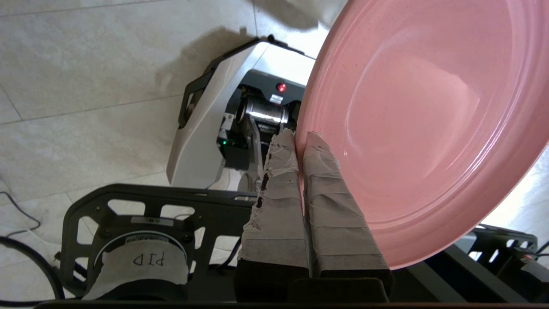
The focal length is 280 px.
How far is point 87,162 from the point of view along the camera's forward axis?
3.795 feet

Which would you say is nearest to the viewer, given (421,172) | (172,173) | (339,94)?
(339,94)

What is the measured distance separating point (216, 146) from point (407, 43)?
0.889 m

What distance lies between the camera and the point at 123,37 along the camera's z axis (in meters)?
0.961

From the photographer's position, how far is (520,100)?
0.176m

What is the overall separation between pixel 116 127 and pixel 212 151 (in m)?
0.445

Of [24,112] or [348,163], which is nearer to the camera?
[348,163]

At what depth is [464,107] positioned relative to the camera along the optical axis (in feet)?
0.565

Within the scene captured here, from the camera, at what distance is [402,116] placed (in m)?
0.161

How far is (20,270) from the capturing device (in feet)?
4.397

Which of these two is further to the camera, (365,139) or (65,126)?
(65,126)

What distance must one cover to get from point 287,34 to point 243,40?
0.172 m

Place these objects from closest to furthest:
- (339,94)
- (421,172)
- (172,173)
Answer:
(339,94), (421,172), (172,173)

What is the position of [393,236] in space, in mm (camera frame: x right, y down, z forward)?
(79, 52, 185)

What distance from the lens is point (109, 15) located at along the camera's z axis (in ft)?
3.024

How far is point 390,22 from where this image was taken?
0.129 meters

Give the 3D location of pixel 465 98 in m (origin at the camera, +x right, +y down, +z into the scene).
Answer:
(0.117, -0.037, 0.170)

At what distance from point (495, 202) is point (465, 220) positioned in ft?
0.076

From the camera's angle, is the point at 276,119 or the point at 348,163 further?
the point at 276,119

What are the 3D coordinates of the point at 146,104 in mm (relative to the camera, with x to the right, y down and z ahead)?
(-509, -211, 1094)

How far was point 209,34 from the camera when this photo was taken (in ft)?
3.335

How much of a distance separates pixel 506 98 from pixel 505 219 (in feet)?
8.996

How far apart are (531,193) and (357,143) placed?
2791mm
